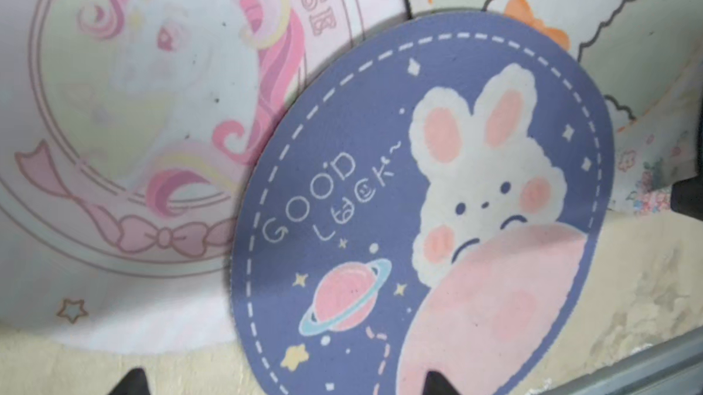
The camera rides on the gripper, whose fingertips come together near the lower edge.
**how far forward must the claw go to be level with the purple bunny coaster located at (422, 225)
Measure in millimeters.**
Close to 75 millimeters.

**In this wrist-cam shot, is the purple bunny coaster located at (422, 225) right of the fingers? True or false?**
true

